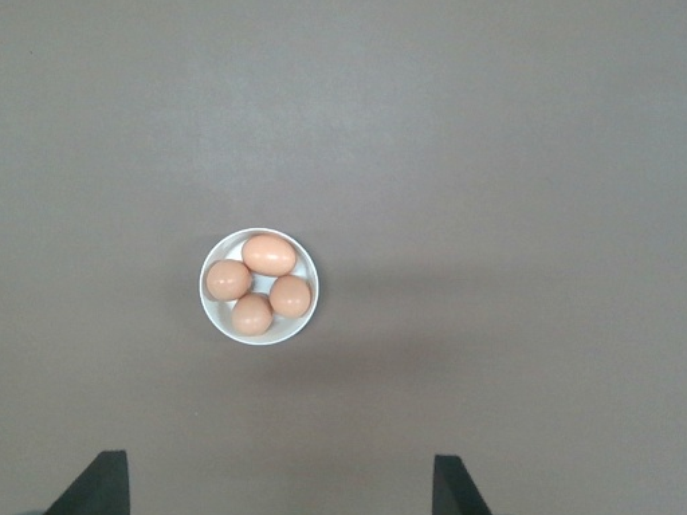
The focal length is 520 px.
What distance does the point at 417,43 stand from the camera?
0.54 m

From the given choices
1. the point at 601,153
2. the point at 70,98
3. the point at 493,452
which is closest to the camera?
the point at 70,98

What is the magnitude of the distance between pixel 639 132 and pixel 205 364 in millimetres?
531

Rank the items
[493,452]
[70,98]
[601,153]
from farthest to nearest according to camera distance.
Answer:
[493,452], [601,153], [70,98]

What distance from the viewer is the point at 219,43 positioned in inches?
20.89

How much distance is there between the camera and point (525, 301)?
58.3 cm

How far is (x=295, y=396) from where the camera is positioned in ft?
1.91

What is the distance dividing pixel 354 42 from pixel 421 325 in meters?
0.31

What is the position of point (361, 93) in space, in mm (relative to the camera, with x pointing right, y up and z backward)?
(18, 169, -545)

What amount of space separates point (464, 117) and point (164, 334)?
400mm

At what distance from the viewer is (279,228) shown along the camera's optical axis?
1.830 feet

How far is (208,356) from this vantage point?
571 millimetres

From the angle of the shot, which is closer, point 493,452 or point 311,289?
point 311,289

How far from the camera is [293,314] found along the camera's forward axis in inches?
20.43

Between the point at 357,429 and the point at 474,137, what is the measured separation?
1.143 feet

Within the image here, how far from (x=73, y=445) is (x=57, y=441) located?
1.9 cm

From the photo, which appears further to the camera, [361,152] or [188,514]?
[188,514]

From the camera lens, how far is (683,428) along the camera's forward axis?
613 mm

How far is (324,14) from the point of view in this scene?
533 millimetres

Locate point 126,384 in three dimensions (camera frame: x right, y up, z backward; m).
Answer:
(-0.245, -0.144, -0.570)

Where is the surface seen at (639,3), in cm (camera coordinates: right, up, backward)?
(30.0, 25.8, -54.9)

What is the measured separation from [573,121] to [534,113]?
4.3 centimetres

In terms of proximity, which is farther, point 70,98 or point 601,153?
point 601,153
